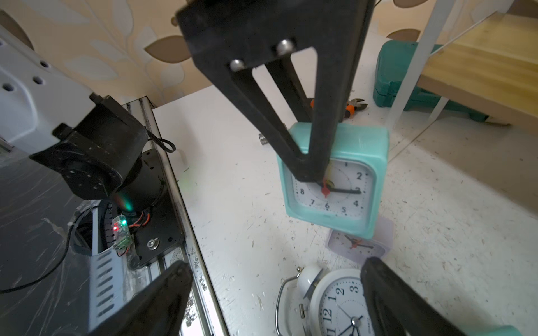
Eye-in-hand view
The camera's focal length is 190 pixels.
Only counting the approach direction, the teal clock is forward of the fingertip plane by 41 mm.
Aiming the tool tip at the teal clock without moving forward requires 42 mm to the right and 9 mm up.
